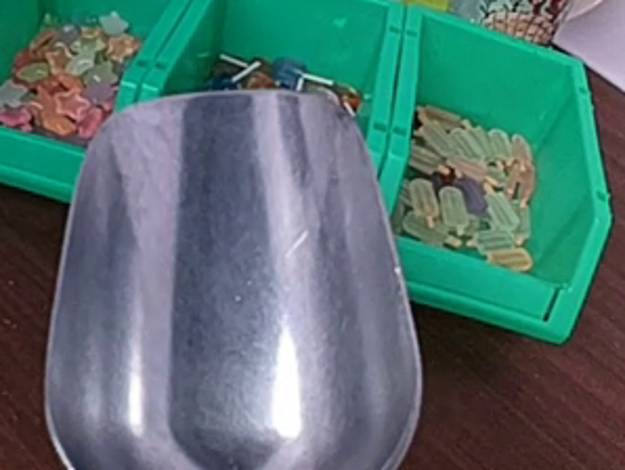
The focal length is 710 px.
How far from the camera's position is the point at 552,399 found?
0.360 m

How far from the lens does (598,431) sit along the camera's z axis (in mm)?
352

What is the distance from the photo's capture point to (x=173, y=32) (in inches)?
14.21

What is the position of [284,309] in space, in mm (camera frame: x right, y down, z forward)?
(-5, 13, 127)

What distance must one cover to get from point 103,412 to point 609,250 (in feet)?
1.316

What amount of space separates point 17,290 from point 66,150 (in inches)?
2.96

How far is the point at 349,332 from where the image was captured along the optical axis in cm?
12.1

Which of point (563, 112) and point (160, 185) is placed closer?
point (160, 185)

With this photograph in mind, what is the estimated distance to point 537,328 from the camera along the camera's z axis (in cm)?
34.8

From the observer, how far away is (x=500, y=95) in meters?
0.448

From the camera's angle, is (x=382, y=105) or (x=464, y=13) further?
(x=464, y=13)

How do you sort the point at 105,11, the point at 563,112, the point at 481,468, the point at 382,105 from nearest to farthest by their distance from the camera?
1. the point at 481,468
2. the point at 382,105
3. the point at 563,112
4. the point at 105,11

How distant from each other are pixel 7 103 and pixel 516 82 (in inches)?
12.49

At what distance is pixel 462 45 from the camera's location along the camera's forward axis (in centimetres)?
42.8

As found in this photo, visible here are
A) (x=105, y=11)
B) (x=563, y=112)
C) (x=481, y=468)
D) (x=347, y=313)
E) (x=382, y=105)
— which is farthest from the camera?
(x=105, y=11)

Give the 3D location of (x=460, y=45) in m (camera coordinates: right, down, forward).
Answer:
(0.094, -0.117, 0.428)

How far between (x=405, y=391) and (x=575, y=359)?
307 millimetres

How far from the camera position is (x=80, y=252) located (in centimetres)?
11.9

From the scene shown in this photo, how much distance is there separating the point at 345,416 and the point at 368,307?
0.062 feet

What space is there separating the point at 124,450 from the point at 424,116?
0.383 metres

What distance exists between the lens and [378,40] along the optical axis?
1.416 feet

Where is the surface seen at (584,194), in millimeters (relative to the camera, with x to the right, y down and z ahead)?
(144, -20, 360)
